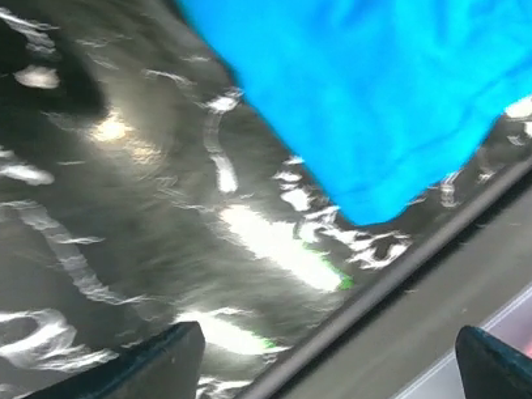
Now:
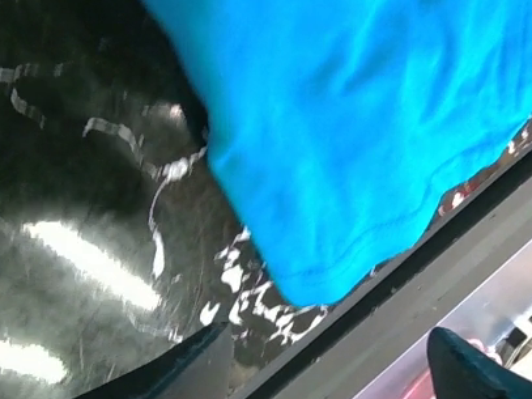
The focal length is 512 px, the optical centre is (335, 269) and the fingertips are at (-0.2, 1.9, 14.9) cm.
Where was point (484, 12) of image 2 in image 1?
out of view
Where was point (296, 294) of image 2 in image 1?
[352, 213]
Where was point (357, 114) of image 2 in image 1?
[363, 44]
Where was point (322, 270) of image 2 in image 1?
[367, 188]
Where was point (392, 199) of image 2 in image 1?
[423, 121]
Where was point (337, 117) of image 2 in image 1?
[345, 48]
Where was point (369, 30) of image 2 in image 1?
out of view
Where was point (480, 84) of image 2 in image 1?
[493, 1]
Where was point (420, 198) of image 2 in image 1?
[456, 119]
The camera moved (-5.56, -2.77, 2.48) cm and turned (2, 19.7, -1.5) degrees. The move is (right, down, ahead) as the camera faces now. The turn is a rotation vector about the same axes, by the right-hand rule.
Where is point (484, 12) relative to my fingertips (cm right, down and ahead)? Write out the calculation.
Match in image 1: out of view, so can't triangulate
Estimated depth ≈ 15.2 cm
Right of the camera = (x - centre x) × depth / focal length = (484 - 335) × 15.2 / 512 = 4.4 cm
Down from the camera = (y - centre y) × depth / focal length = (12 - 269) × 15.2 / 512 = -7.6 cm
Offset = (right, down, depth) - fingertips = (4.4, -7.6, 15.2) - (-0.2, 1.9, 14.9) = (4.6, -9.5, 0.3) cm
Is that point where the fingertips would close? no
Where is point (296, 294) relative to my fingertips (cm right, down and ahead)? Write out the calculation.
Match in image 1: (352, 213)
Lens distortion: small
Corrected for the turn = (352, 213) rotated by (-2, -19.7, 1.5) degrees = (172, 227)
Shift in x = 172 - 296 = -124 px
Pixels from centre = 172 - 335 = -163 px
Depth = (focal length × move right - pixels from centre × move ahead) / shift = (512 × (-5.56) - (-163) × 2.48) / (-124) = (-2846.72 - (-404.24)) / (-124) = -2442.48 / (-124) = 19.7 cm
Right of the camera = (x - centre x) × depth / focal length = (296 - 335) × 19.7 / 512 = -1.5 cm
Down from the camera = (y - centre y) × depth / focal length = (294 - 269) × 19.7 / 512 = 1.0 cm
Offset = (right, down, depth) - fingertips = (-1.5, 1.0, 19.7) - (-0.2, 1.9, 14.9) = (-1.3, -0.9, 4.8) cm
Is that point where the fingertips would close? no
